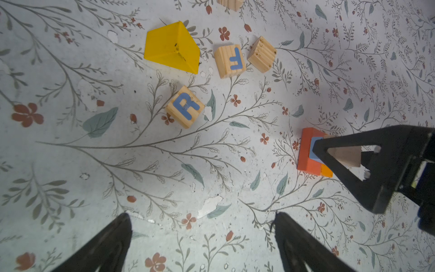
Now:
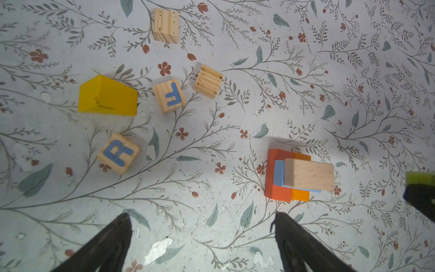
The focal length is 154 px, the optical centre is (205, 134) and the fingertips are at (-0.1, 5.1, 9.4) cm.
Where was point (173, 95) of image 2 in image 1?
[236, 60]
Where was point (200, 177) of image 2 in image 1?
[248, 144]
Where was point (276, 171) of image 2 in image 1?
[312, 146]
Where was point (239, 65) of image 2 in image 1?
[285, 45]
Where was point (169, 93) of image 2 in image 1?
[232, 57]
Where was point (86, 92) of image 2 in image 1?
[157, 39]
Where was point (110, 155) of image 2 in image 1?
[179, 106]
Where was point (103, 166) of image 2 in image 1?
[165, 118]
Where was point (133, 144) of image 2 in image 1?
[198, 100]
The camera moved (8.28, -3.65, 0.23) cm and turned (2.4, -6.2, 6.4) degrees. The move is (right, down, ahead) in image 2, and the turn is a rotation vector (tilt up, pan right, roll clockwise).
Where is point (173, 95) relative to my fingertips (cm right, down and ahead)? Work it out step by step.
In image 1: (236, 60)
Lens distortion: small
With the camera's turn undone = (236, 60) rotated by (-2.4, 6.2, -6.4) degrees = (245, 62)
Disparity in x = 245 - 173 = 72 px
Pixels from centre = 245 - 205 = 40 px
Depth = (focal length × move right - pixels from centre × move ahead) / disparity = (154 × 8.28 - 40 × 0.23) / 72 = (1275.12 - 9.2) / 72 = 1265.92 / 72 = 17.6 cm
Right of the camera ≈ -3.6 cm
Down from the camera ≈ -4.1 cm
From the fingertips = (right, down, depth) - fingertips = (-3.6, -4.1, 17.6) - (-0.1, 5.1, 9.4) = (-3.5, -9.2, 8.2) cm
Between the fingers? no
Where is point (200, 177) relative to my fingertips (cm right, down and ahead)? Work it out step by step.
In image 1: (248, 144)
Lens distortion: small
With the camera's turn undone = (248, 144) rotated by (-2.4, 6.2, -6.4) degrees = (268, 145)
Disparity in x = 268 - 200 = 68 px
Pixels from centre = 268 - 205 = 63 px
Depth = (focal length × move right - pixels from centre × move ahead) / disparity = (154 × 8.28 - 63 × 0.23) / 68 = (1275.12 - 14.49) / 68 = 1260.63 / 68 = 18.5 cm
Right of the camera ≈ -0.5 cm
Down from the camera ≈ 4.8 cm
From the fingertips = (right, down, depth) - fingertips = (-0.5, 4.8, 18.5) - (-0.1, 5.1, 9.4) = (-0.4, -0.3, 9.1) cm
Between the fingers? no
